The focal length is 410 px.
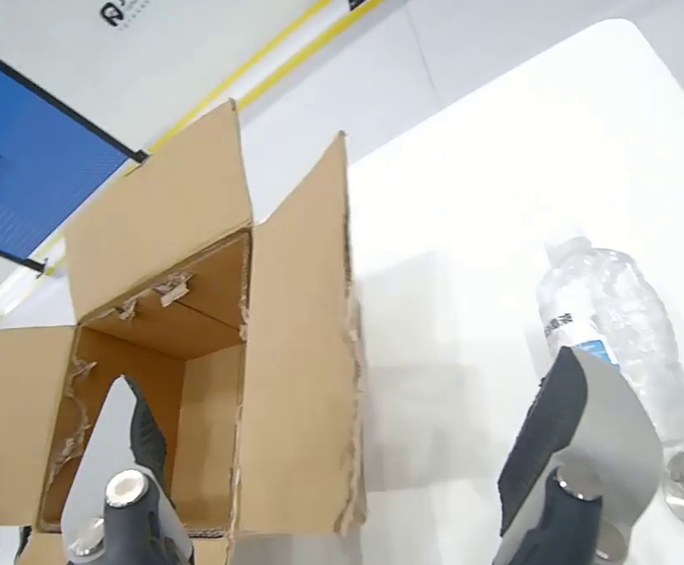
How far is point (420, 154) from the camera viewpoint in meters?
0.494

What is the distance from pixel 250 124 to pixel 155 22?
0.572 m

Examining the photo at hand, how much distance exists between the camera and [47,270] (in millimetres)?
2825

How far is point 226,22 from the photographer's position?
2.016 metres

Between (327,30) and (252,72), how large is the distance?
441 mm

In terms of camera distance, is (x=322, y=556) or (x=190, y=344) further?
(x=190, y=344)

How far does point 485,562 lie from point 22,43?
8.372 ft

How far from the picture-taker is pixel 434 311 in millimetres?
401

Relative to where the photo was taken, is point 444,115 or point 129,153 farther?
point 129,153

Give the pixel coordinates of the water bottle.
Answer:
(616, 328)

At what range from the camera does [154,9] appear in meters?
1.924

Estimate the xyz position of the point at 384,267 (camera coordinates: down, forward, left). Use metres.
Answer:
(-0.010, 0.462, -0.044)

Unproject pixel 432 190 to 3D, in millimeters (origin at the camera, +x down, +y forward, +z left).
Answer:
(-95, 463, -97)

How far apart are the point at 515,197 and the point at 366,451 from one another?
0.285 meters

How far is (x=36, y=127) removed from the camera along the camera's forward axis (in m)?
2.158

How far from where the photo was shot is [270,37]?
2.101 m

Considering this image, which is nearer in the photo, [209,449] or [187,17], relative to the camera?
[209,449]

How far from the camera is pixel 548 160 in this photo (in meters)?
0.395
